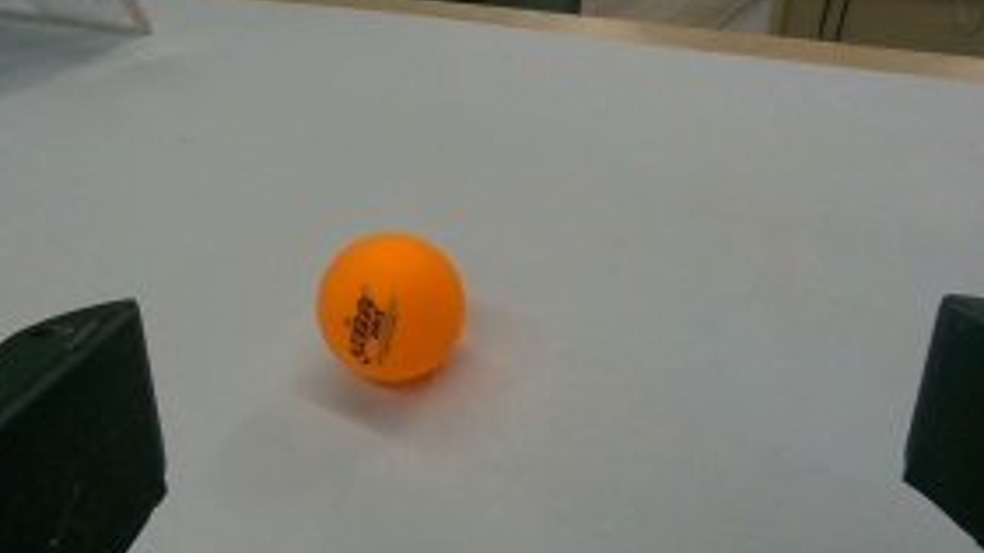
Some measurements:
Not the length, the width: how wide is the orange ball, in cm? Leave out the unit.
3.7
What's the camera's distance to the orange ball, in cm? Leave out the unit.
18.8
